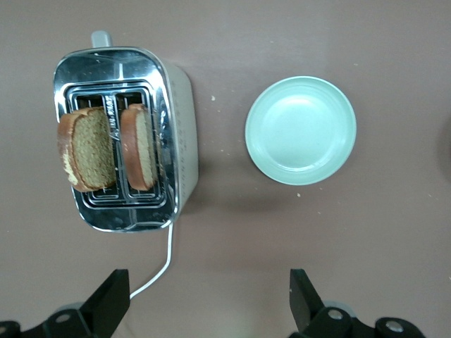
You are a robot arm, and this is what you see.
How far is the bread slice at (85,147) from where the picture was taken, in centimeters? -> 33.4 cm
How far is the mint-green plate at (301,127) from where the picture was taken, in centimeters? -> 51.0 cm
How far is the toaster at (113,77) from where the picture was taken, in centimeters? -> 33.4 cm
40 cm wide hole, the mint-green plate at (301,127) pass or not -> Yes
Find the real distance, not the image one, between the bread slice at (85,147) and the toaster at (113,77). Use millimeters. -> 93 mm
